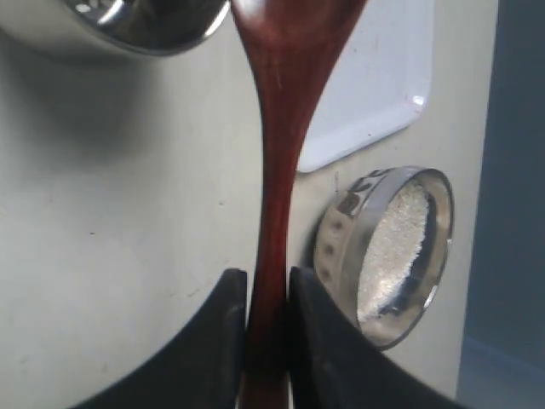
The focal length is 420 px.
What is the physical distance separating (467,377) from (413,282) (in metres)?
0.818

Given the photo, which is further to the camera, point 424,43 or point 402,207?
point 424,43

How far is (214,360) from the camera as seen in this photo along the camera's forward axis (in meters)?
0.073

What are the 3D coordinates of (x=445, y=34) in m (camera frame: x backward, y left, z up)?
(-0.411, -0.170, 0.148)

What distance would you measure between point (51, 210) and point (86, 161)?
0.086 feet

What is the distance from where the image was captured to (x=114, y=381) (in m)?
0.231

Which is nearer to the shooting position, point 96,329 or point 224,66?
point 96,329

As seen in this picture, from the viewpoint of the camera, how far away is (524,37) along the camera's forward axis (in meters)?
0.562

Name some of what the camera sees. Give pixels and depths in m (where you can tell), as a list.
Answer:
- spoon (274, 170): 0.099 m
- tray (379, 77): 0.343 m
- bowl (340, 228): 0.284 m
- cup (146, 25)

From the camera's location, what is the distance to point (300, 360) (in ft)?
0.297

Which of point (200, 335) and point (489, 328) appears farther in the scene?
point (489, 328)

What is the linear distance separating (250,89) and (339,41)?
6.32 inches

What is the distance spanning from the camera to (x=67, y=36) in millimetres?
122

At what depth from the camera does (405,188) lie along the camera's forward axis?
0.337 meters

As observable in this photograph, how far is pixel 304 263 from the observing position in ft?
1.083

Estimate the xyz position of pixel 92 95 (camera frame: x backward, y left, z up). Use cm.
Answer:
(-19.2, 8.1, 4.2)

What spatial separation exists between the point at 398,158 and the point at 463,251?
25.1 centimetres

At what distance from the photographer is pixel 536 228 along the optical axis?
75.7 cm
